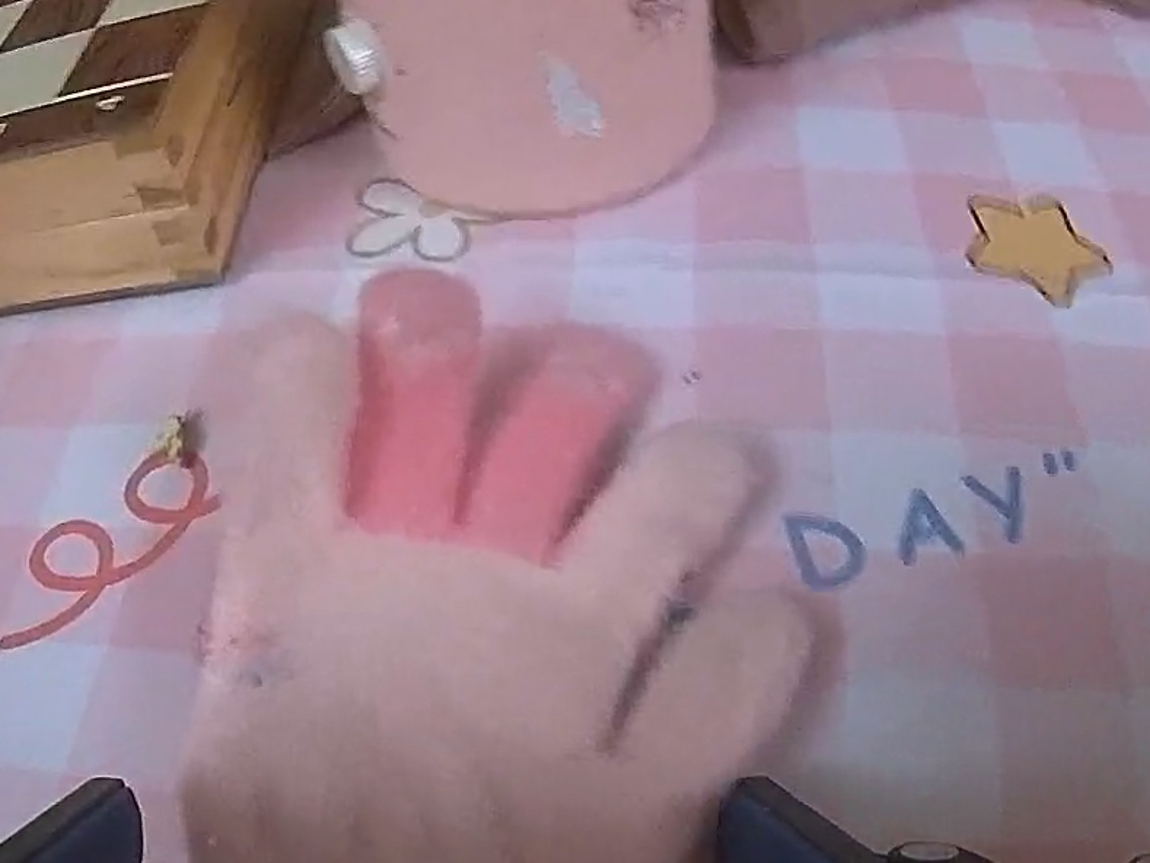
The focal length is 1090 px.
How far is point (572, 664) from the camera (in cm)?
16.8
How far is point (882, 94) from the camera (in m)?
0.25
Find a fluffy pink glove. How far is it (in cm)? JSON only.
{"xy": [464, 747], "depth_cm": 15.9}
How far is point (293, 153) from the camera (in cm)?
27.4
